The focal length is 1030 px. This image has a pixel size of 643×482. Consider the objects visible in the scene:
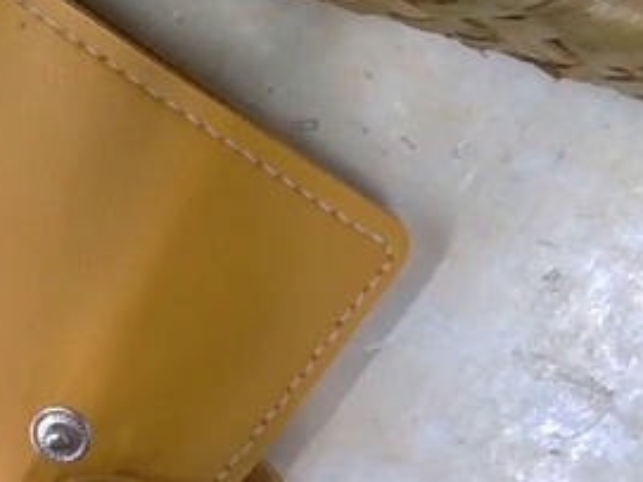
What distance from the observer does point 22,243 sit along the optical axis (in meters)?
0.138

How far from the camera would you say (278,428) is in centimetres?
14.8

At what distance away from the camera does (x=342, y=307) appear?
0.148 metres

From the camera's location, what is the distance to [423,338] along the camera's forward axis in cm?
15.7

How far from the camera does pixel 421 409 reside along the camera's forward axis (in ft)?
0.520

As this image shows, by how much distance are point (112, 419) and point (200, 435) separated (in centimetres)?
1.3

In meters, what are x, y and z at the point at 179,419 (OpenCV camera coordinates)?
(-0.020, 0.025, 0.144)

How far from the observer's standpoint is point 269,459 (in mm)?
160

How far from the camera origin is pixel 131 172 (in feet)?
0.455

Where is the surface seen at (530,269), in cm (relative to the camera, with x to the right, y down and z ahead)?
(2.9, 0.5, 15.6)

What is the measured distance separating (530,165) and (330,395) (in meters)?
0.043

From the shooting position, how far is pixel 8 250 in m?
0.138

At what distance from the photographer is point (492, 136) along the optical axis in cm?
15.4

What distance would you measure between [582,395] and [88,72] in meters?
0.084

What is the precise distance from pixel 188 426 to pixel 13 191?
4.1 centimetres

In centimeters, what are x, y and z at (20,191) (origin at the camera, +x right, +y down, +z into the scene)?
(-4.1, -0.7, 13.7)

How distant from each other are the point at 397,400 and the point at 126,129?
0.189 feet

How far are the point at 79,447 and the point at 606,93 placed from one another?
87mm
